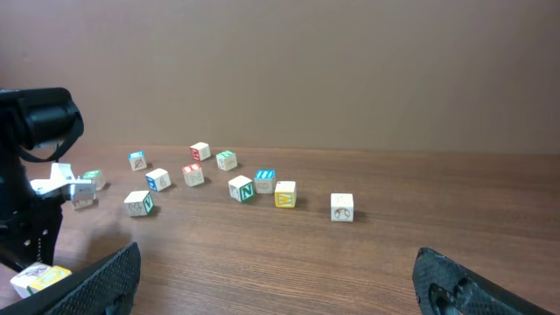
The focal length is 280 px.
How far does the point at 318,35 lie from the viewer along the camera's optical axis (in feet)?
1.79

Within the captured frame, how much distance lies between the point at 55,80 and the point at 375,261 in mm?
885

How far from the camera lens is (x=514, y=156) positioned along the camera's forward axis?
533mm

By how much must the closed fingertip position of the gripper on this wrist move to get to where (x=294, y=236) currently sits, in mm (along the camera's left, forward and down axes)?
(-23, 287, 73)

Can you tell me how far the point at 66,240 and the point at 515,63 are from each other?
0.78 m

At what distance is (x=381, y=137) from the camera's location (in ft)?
1.97

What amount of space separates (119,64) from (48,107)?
1.312 feet

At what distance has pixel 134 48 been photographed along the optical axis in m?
0.65

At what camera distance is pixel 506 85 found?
1.649ft

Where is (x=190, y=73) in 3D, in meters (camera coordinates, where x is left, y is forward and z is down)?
(0.198, 0.645, -0.190)

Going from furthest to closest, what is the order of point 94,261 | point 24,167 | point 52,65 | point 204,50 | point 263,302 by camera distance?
1. point 52,65
2. point 204,50
3. point 94,261
4. point 24,167
5. point 263,302

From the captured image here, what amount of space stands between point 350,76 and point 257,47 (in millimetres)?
198

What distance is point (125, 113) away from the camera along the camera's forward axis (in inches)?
29.14

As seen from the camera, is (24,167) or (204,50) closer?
(24,167)

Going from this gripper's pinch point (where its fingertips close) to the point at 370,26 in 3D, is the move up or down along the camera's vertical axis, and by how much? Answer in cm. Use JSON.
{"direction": "up", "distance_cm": 27.3}

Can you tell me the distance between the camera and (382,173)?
1.695ft

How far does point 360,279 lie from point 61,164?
41.9 cm

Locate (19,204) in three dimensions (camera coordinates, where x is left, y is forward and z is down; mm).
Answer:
(286, 312, 53)

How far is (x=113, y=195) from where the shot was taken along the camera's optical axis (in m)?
0.53

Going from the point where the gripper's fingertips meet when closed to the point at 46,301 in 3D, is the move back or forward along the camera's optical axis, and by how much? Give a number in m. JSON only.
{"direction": "back", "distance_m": 0.035}

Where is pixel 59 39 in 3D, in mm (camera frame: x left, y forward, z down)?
(539, 694, -289)

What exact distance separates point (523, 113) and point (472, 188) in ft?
0.66

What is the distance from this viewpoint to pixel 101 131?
2.583ft

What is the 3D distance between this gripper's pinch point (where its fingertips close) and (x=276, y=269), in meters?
0.26

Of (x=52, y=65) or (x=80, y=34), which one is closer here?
(x=80, y=34)

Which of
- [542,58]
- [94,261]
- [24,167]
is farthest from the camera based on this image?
[542,58]

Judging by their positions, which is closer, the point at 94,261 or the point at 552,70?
the point at 94,261
